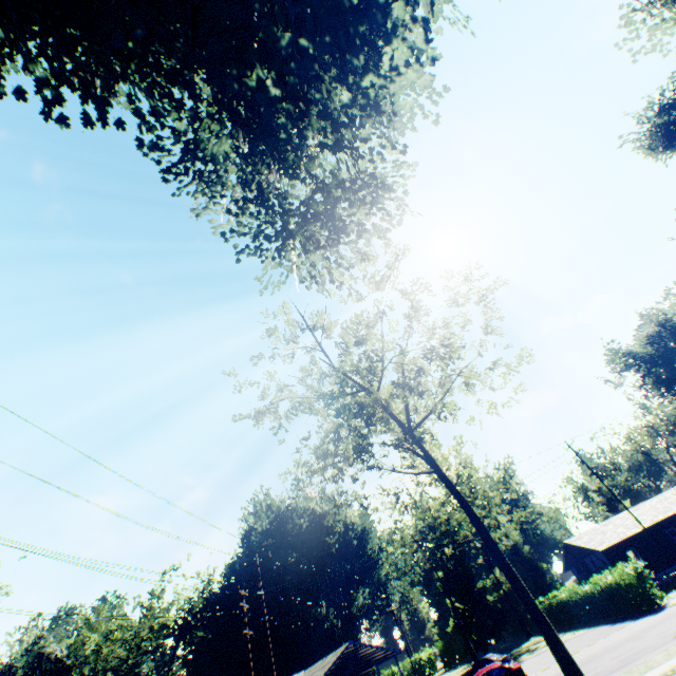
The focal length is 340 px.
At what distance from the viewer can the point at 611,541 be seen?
34.9 m

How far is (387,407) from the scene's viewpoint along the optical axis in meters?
17.1

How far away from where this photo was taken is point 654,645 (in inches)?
659

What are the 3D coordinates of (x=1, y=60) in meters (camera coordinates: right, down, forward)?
(-8.69, -7.16, 8.73)

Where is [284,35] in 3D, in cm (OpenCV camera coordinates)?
(-168, -951, 1062)

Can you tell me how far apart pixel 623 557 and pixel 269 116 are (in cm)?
4916

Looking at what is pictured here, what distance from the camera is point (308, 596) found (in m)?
48.8

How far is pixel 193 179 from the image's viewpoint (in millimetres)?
17984

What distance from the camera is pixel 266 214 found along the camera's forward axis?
1418cm

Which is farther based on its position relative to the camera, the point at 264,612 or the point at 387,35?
the point at 264,612

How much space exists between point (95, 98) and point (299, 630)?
58.1 m

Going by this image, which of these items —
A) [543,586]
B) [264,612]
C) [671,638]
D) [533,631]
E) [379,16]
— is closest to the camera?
[379,16]

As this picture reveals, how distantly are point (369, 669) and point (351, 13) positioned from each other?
54.2 metres

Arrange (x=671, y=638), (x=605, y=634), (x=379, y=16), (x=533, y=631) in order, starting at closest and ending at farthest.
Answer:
(x=379, y=16)
(x=671, y=638)
(x=605, y=634)
(x=533, y=631)

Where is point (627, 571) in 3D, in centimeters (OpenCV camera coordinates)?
(2284, 1843, 2662)

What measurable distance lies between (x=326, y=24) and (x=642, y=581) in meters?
40.3

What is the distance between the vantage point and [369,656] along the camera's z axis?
33219 millimetres

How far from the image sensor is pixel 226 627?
151ft

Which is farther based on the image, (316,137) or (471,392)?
(316,137)

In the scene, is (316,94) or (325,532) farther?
(325,532)

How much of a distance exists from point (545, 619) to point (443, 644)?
7686 cm

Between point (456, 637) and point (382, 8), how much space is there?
95168 millimetres

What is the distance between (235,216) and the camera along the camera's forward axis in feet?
45.8
